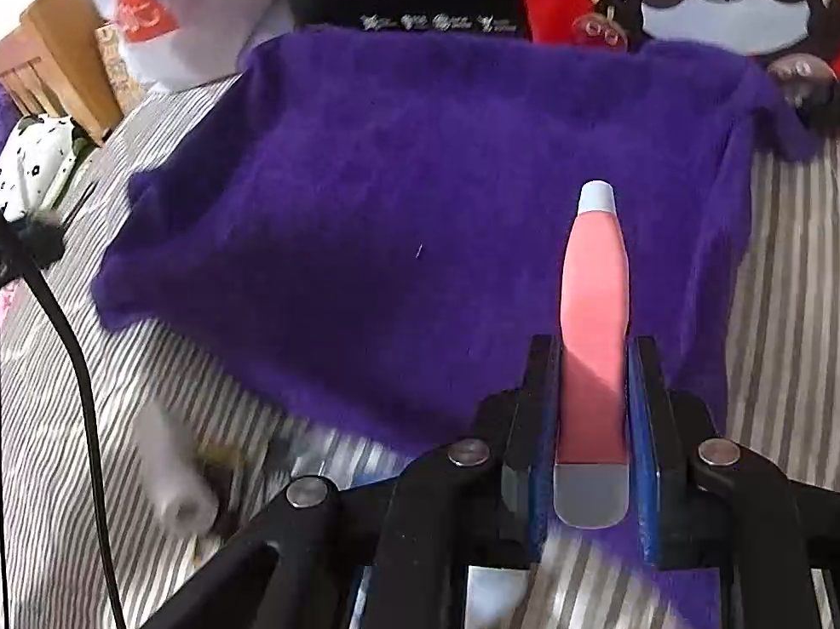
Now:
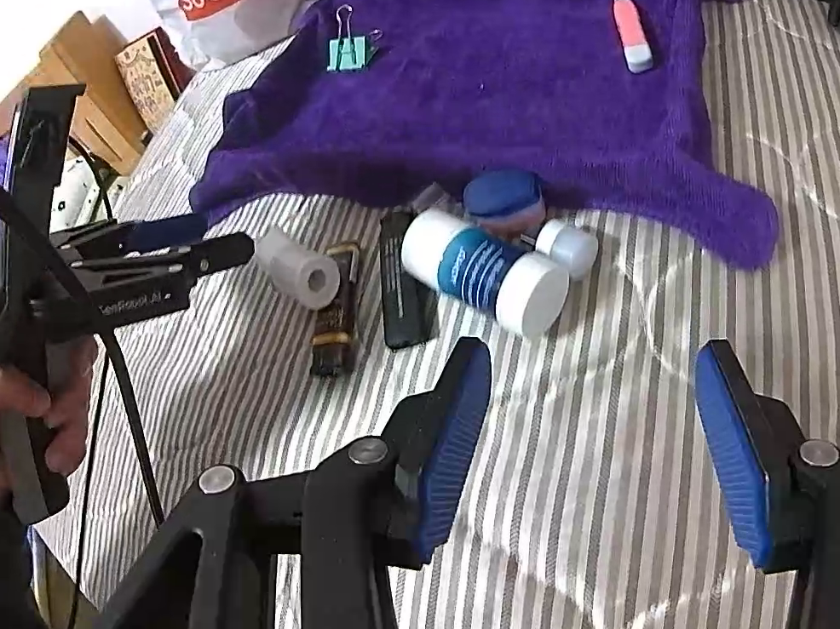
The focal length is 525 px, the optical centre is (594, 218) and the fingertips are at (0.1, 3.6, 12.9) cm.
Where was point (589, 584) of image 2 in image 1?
out of view
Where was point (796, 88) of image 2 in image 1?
out of view
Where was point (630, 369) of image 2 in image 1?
out of view
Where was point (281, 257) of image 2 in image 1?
[155, 466]
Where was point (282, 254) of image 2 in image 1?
[156, 461]
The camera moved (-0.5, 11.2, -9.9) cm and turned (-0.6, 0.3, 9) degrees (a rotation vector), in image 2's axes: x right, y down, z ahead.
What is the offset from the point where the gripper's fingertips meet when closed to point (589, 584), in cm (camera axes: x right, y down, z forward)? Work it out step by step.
Match in image 1: out of view, so can't triangulate
Depth ≈ 16.6 cm
Right of the camera ≈ -0.2 cm
Down from the camera ≈ 14.1 cm
From the fingertips = (right, down, depth) − fingertips = (-0.2, 14.1, 16.6) − (0.1, 3.6, 12.9) = (-0.3, 10.5, 3.7) cm
Between the fingers? no
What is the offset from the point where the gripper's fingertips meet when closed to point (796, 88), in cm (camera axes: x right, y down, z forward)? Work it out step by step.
Match in image 1: out of view, so can't triangulate
Depth ≈ 29.7 cm
Right of the camera ≈ 12.3 cm
Down from the camera ≈ -7.9 cm
From the fingertips = (right, down, depth) − fingertips = (12.3, -7.9, 29.7) − (0.1, 3.6, 12.9) = (12.2, -11.5, 16.8) cm
Between the fingers? no
